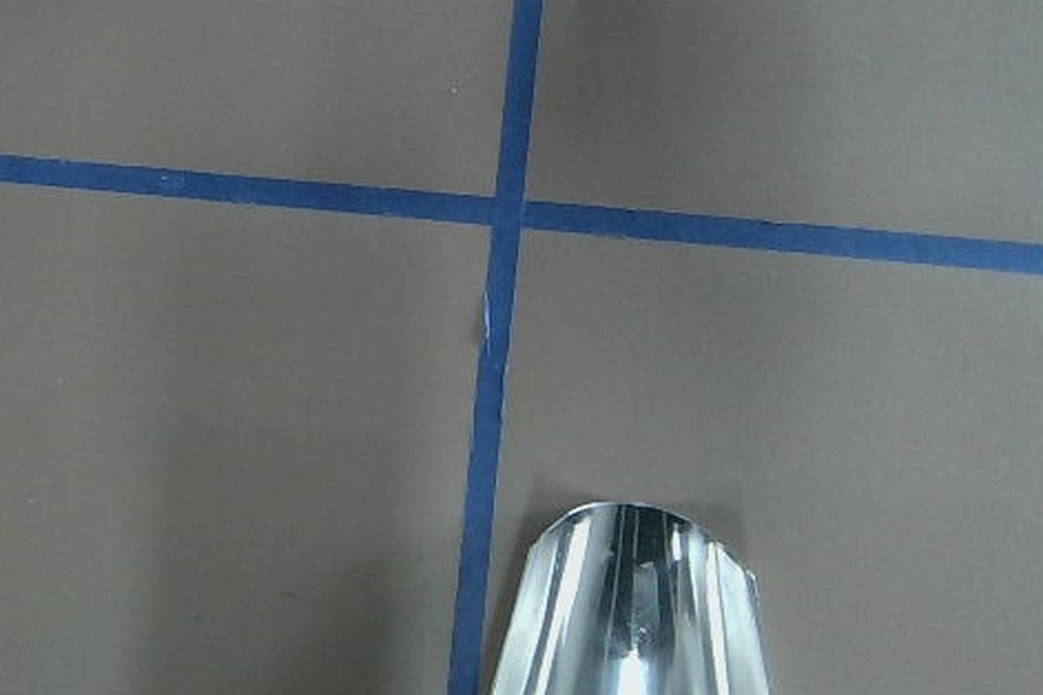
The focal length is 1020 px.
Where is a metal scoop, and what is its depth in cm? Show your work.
Location: (625, 649)
Edge pixels: (503, 635), (760, 635)
Span in pixels = 760 - 503 = 257 px
Real span ≈ 8.2 cm
Depth = focal length · real span / span in pixels = 1020 · 8.2 / 257 = 32.5 cm
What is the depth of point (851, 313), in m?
0.34
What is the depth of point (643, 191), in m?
0.35
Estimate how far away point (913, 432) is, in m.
0.34
